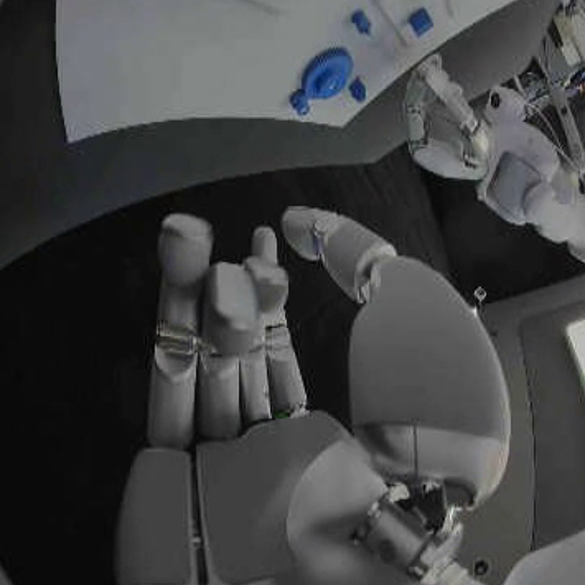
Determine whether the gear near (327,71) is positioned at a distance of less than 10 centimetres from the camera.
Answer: No
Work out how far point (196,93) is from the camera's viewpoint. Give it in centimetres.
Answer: Approx. 15.8 centimetres
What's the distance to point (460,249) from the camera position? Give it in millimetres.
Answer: Approx. 2559 millimetres
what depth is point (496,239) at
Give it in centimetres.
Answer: Approx. 214.9 centimetres
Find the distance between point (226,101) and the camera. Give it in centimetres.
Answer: Approx. 18.7 centimetres
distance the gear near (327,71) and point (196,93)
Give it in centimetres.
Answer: Approx. 13.0 centimetres
